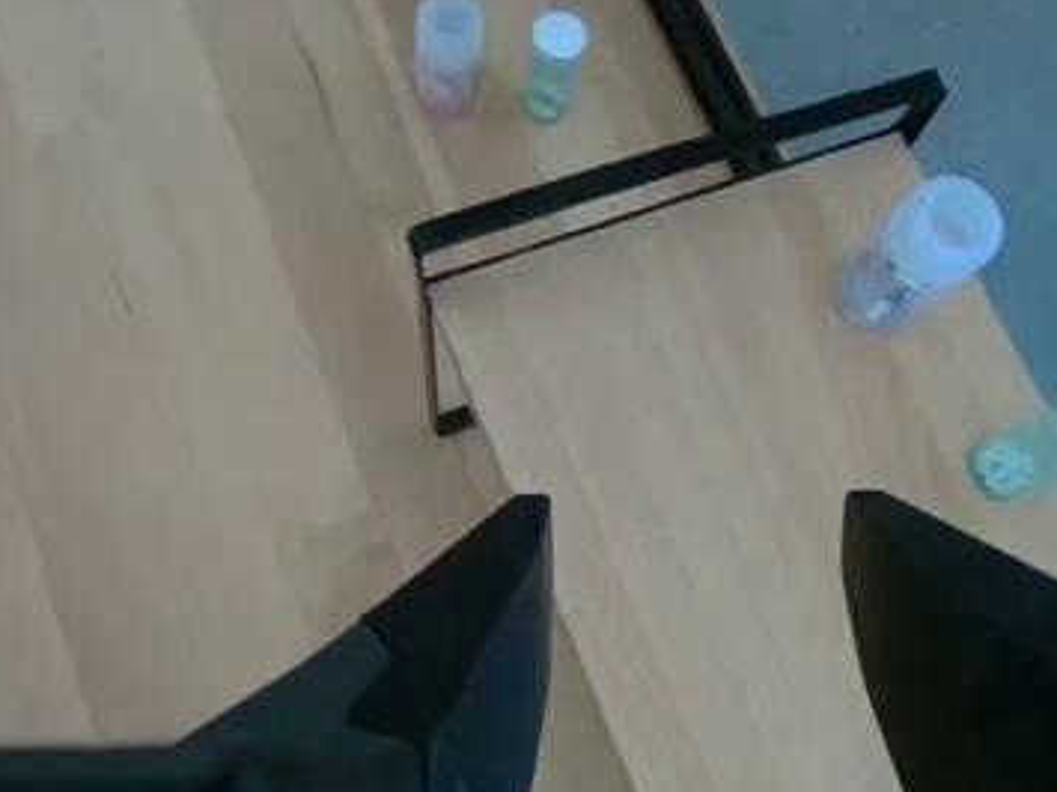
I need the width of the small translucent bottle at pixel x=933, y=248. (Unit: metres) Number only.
0.030
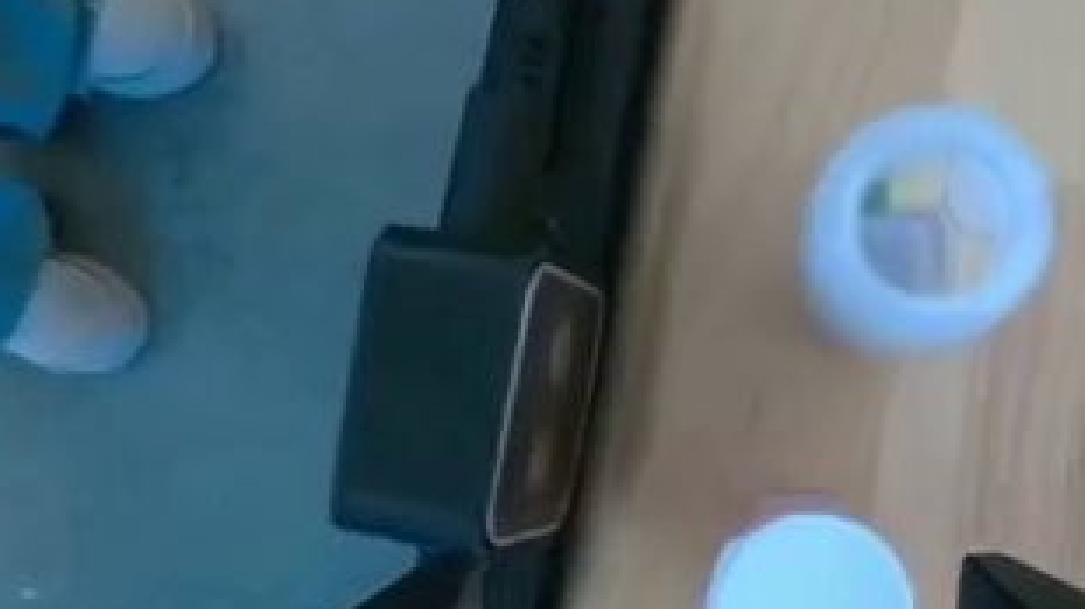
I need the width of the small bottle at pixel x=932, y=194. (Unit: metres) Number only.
0.031
